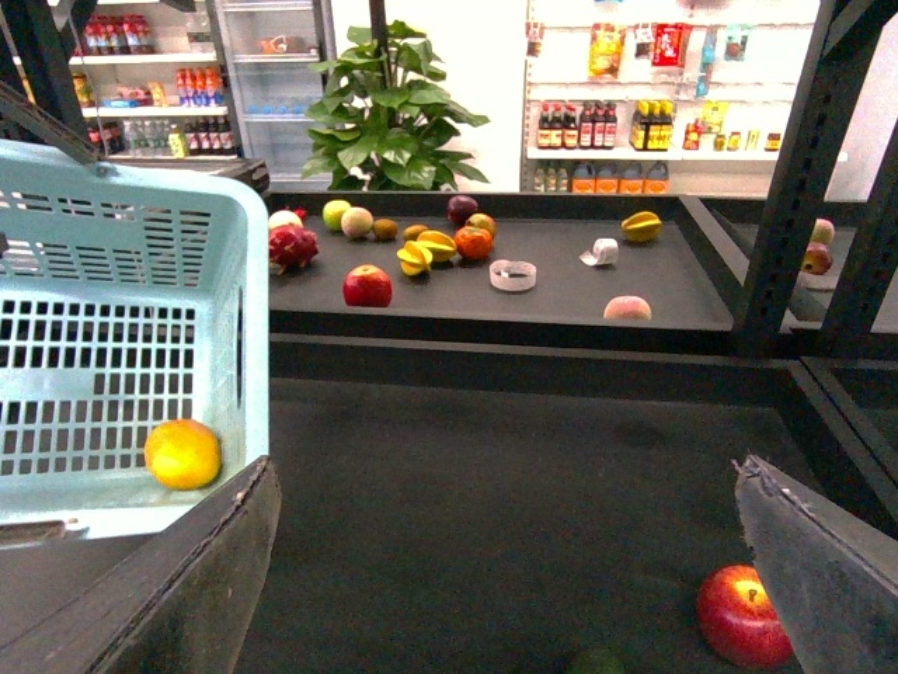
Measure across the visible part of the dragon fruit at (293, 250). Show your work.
Real size ≈ 9.1 cm
Edge pixels: (293, 225), (293, 266)
Size in pixels = 266 − 225 = 41 px
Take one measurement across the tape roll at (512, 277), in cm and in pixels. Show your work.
Real size ≈ 9.3 cm
Edge pixels: (490, 275), (535, 275)
Size in pixels = 535 − 490 = 45 px
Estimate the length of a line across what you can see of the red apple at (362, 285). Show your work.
Real size ≈ 9.0 cm
Edge pixels: (343, 285), (390, 285)
Size in pixels = 390 − 343 = 47 px
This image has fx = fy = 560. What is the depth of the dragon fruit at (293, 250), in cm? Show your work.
Depth = focal length × real size / size in pixels = 560 × 9.1 / 41 = 124.3 cm
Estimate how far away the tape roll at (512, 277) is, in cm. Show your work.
Depth = focal length × real size / size in pixels = 560 × 9.3 / 45 = 115.7 cm
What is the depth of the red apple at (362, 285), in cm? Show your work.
Depth = focal length × real size / size in pixels = 560 × 9.0 / 47 = 107.2 cm
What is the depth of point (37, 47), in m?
0.759
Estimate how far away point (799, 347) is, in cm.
84.1
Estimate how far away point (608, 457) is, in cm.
71.5
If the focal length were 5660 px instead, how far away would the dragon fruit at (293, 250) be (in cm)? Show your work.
Depth = focal length × real size / size in pixels = 5660 × 9.1 / 41 = 1256.2 cm
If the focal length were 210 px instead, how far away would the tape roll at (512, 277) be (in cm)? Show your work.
Depth = focal length × real size / size in pixels = 210 × 9.3 / 45 = 43.4 cm
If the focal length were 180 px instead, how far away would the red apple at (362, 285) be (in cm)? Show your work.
Depth = focal length × real size / size in pixels = 180 × 9.0 / 47 = 34.5 cm
